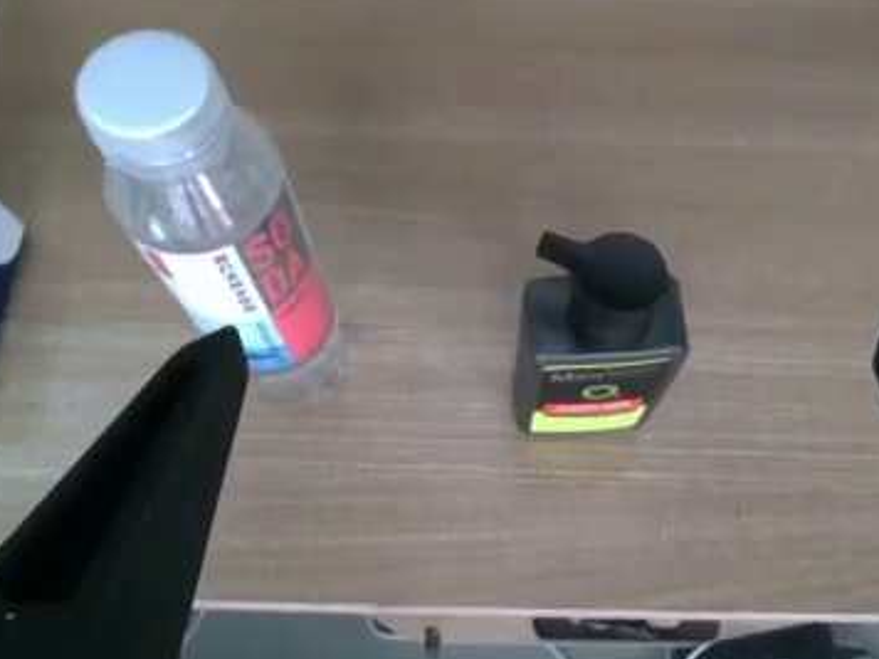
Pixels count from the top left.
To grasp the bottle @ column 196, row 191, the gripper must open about 5.4 cm.
